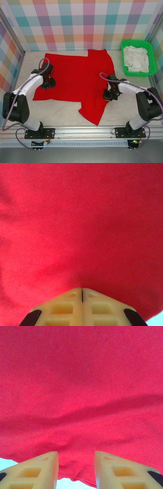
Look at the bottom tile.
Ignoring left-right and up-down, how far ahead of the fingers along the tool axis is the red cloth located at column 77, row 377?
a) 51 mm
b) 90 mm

b

